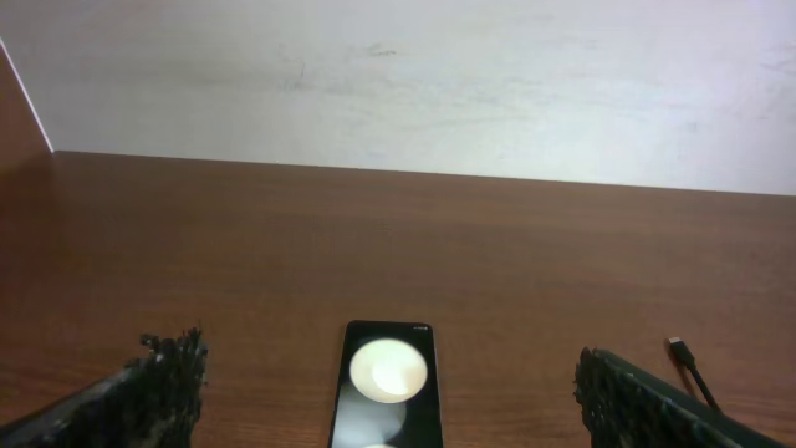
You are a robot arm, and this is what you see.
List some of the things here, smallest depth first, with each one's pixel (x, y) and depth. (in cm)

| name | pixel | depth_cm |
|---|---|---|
| black smartphone | [388, 395] | 28.4 |
| black USB cable | [679, 350] | 33.0 |

